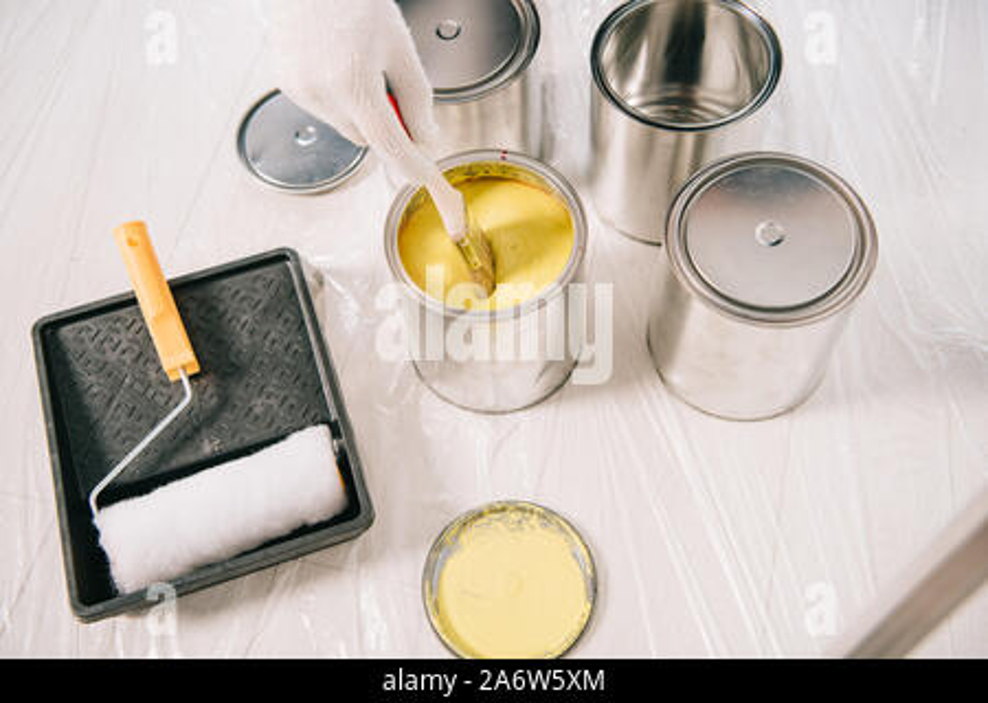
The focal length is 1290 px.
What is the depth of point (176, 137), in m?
1.40
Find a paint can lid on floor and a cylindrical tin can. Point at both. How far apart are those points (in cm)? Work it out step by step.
Paint can lid on floor: at (295, 148), depth ≈ 136.4 cm
Cylindrical tin can: at (758, 284), depth ≈ 107.8 cm
Gap across the image ≈ 46.0 cm
Depth gap = 136.4 − 107.8 = 28.6 cm
Straight-line distance = √(gap across the image² + depth gap²) = √(46.0² + 28.6²) = 54.2 cm
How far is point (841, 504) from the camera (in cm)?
117.5
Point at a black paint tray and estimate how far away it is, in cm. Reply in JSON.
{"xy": [209, 433], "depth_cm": 117.8}
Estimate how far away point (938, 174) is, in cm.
130.7
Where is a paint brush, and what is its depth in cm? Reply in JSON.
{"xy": [459, 225], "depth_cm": 110.1}
